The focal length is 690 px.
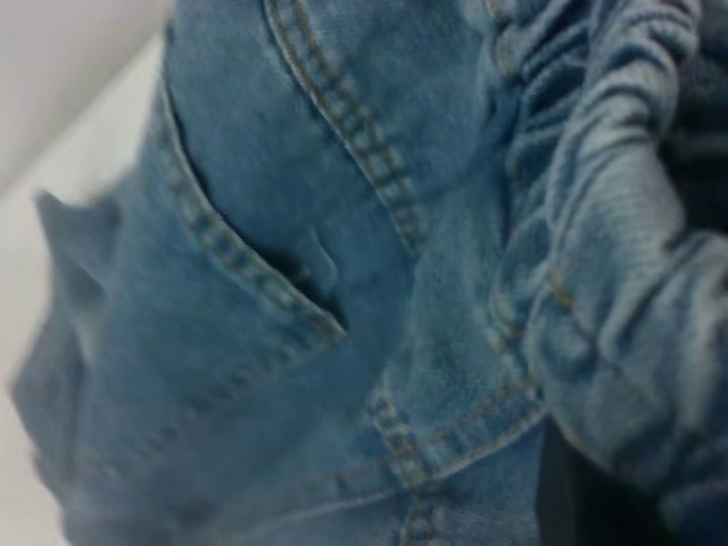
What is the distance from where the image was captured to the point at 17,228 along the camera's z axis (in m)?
0.652

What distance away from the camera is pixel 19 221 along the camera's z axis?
64.9 centimetres

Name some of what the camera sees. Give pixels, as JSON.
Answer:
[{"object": "gathered waistband", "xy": [637, 226]}]

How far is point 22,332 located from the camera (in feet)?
2.017

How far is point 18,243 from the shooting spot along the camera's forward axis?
64.9 centimetres

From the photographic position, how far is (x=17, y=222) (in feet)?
2.143
